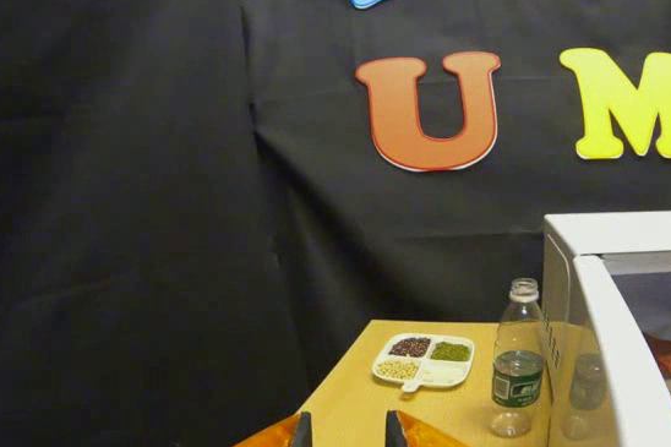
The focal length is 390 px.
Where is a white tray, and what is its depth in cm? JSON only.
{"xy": [438, 372], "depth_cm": 53.2}
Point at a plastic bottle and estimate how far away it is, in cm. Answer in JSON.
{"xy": [519, 342], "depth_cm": 36.1}
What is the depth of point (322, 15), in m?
0.751
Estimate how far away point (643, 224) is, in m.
0.434
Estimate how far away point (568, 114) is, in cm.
68.6
